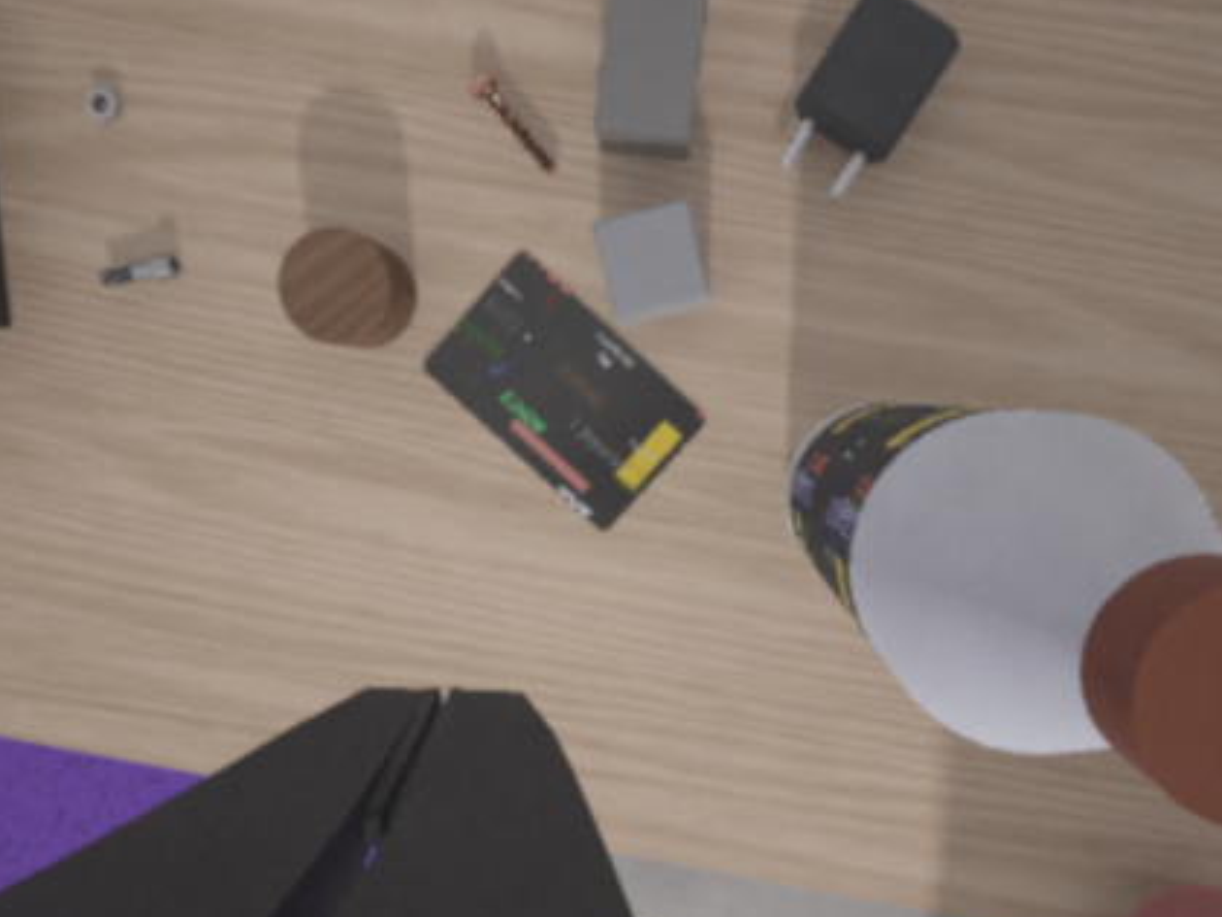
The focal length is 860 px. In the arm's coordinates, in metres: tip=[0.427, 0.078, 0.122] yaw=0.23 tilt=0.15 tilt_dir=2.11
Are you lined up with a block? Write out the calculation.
Block: at (653, 263)
Spot straight below the gripper: (590, 513)
Offset right in the image ≈ 0.021 m
Offset up in the image ≈ 0.081 m
Image right, in the arm's axes = (cos(yaw), sin(yaw)) = (cos(0.23), sin(0.23)) = (0.974, 0.228)
Image up, in the arm's axes = (-sin(yaw), cos(yaw)) = (-0.228, 0.974)
Move = offset right * image right + offset up * image up = 0.021 * (0.974, 0.228) + 0.081 * (-0.228, 0.974) = (0.002, 0.084) m
New position = tip + move = (0.427, 0.078) + (0.002, 0.084) = (0.429, 0.162) m
Distance to move = sqrt(0.002^2 + 0.084^2) = 0.084 m
Lined up (within 0.02 m)? 0.084 >= 0.02, so no
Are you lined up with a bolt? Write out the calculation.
Bolt: at (507, 114)
Spot straight below the gripper: (590, 513)
Offset right in the image ≈ -0.029 m
Offset up in the image ≈ 0.131 m
Image right, in the arm's axes = (cos(yaw), sin(yaw)) = (cos(0.23), sin(0.23)) = (0.974, 0.228)
Image up, in the arm's axes = (-sin(yaw), cos(yaw)) = (-0.228, 0.974)
Move = offset right * image right + offset up * image up = -0.029 * (0.974, 0.228) + 0.131 * (-0.228, 0.974) = (-0.058, 0.121) m
New position = tip + move = (0.427, 0.078) + (-0.058, 0.121) = (0.369, 0.199) m
Distance to move = sqrt((-0.058)^2 + 0.121^2) = 0.134 m
Lined up (within 0.02 m)? 0.134 >= 0.02, so no
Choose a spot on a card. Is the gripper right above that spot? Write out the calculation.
Card: at (562, 391)
Spot straight below the gripper: (590, 513)
Offset right in the image ≈ -0.011 m
Offset up in the image ≈ 0.043 m
Image right, in the arm's axes = (cos(yaw), sin(yaw)) = (cos(0.23), sin(0.23)) = (0.974, 0.228)
Image up, in the arm's axes = (-sin(yaw), cos(yaw)) = (-0.228, 0.974)
Move = offset right * image right + offset up * image up = -0.011 * (0.974, 0.228) + 0.043 * (-0.228, 0.974) = (-0.021, 0.039) m
New position = tip + move = (0.427, 0.078) + (-0.021, 0.039) = (0.406, 0.117) m
Distance to move = sqrt((-0.021)^2 + 0.039^2) = 0.044 m
Lined up (within 0.02 m)? 0.044 >= 0.02, so no
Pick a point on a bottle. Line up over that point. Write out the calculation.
Bottle: at (1037, 592)
Spot straight below the gripper: (590, 513)
Offset right in the image ≈ 0.083 m
Offset up in the image ≈ 0.016 m (as if seen from straight overhead; perspective puts the point's pixel below the landing spot)
Image right, in the arm's axes = (cos(yaw), sin(yaw)) = (cos(0.23), sin(0.23)) = (0.974, 0.228)
Image up, in the arm's axes = (-sin(yaw), cos(yaw)) = (-0.228, 0.974)
Move = offset right * image right + offset up * image up = 0.083 * (0.974, 0.228) + 0.016 * (-0.228, 0.974) = (0.077, 0.035) m
New position = tip + move = (0.427, 0.078) + (0.077, 0.035) = (0.504, 0.113) m
Distance to move = sqrt(0.077^2 + 0.035^2) = 0.085 m
Lined up to begin with (within 0.02 m)? 0.085 >= 0.02, so no
